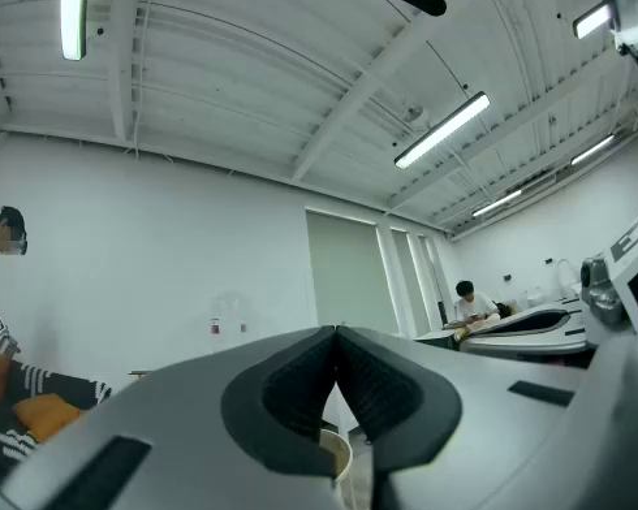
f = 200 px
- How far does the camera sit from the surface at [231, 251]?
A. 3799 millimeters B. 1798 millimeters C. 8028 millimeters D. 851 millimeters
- B
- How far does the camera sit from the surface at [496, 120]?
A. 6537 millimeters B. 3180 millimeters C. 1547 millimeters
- C
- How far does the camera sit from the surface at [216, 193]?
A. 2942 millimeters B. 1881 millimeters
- B
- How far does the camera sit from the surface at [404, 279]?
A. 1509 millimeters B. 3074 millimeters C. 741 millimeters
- B
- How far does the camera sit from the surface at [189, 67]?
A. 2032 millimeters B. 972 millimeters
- B
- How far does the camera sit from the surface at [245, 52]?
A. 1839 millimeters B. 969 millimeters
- B
